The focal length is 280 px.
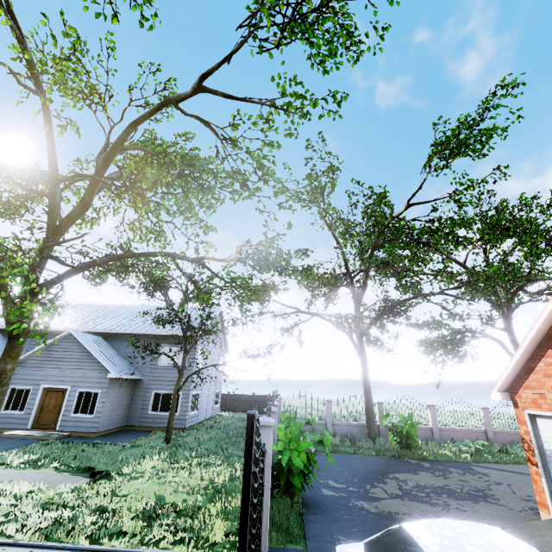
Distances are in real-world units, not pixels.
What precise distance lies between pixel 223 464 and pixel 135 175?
1109 centimetres

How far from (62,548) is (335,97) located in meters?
11.9

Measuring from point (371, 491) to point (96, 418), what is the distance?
562 inches

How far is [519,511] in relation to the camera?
8.41 meters

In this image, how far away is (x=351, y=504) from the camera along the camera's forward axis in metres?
8.36

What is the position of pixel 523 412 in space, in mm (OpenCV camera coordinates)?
(7379, 4082, 8242)

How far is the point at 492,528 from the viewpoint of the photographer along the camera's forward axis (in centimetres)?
414

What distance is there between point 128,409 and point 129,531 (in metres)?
13.2

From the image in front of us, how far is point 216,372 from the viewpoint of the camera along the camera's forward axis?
25094 millimetres

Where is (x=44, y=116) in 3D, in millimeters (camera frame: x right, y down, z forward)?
(-6562, -4533, 7820)

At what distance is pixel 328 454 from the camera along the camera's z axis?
354 inches

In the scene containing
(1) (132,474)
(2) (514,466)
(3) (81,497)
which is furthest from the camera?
(2) (514,466)

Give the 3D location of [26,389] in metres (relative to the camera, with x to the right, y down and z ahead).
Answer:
(-14.31, 6.50, 15.81)

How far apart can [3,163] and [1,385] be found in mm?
7423

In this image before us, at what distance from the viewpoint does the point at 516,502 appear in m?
9.14

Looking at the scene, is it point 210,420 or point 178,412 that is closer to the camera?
point 178,412

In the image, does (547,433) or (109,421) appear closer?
(547,433)

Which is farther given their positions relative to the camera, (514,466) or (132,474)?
(514,466)

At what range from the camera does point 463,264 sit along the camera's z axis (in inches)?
774

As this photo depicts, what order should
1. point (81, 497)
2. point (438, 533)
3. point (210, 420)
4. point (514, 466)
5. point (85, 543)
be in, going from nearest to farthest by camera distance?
point (438, 533)
point (85, 543)
point (81, 497)
point (514, 466)
point (210, 420)

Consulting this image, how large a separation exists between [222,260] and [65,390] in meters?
13.2

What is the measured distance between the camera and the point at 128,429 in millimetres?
17438

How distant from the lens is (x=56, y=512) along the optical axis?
22.4 feet
